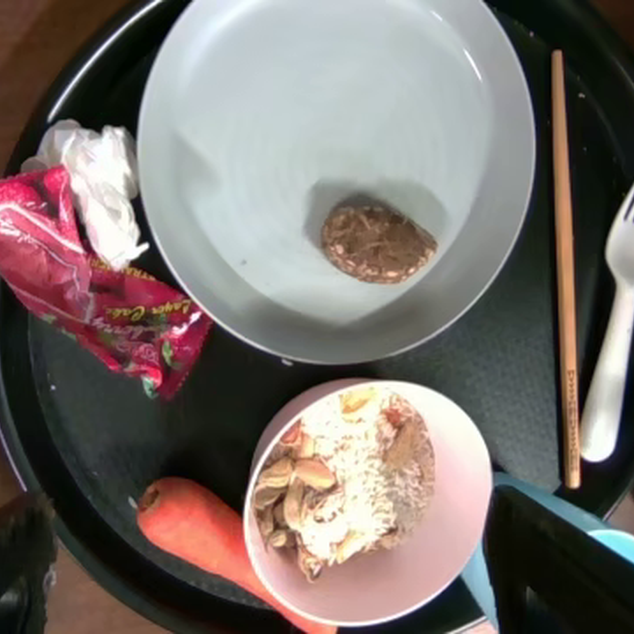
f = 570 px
> Seen from the camera, to align the gripper with the white tissue wad, should I move the gripper right or left?
Left
> If I pad the canvas so the white tissue wad ends up centred, which side needs no padding, right or left?
Right
> Would turning the camera right swing it toward or away from the carrot?
Away from
> Right or left: which direction should I push the carrot to close its gap with the photo's centre line?
Right
